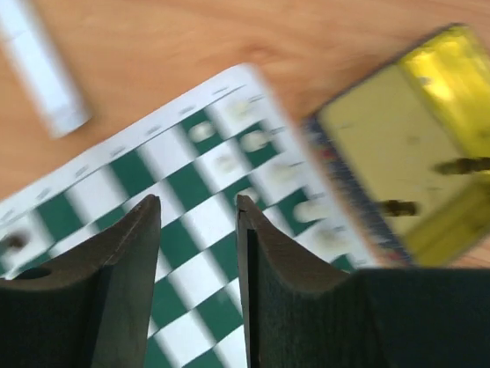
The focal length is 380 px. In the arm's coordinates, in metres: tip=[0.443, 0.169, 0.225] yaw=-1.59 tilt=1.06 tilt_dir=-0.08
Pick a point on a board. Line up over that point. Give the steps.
Board: at (215, 148)
Spot straight below the gripper: (181, 217)
Error right in the picture ≈ 0.031 m
Error up in the picture ≈ 0.065 m
Picture right, in the arm's axes = (cos(yaw), sin(yaw)) = (cos(-1.59), sin(-1.59)) = (-0.019, -1.000)
Picture up, in the arm's axes = (-sin(yaw), cos(yaw)) = (1.000, -0.019)
Move = error right * picture right + error up * picture up = 0.031 * (-0.019, -1.000) + 0.065 * (1.000, -0.019) = (0.064, -0.032) m
New position = tip + move = (0.443, 0.169) + (0.064, -0.032) = (0.507, 0.137) m
Length of the move = sqrt(0.064^2 + (-0.032)^2) = 0.072 m
Lined up to begin with (within 0.02 m)? 0.072 >= 0.02, so no
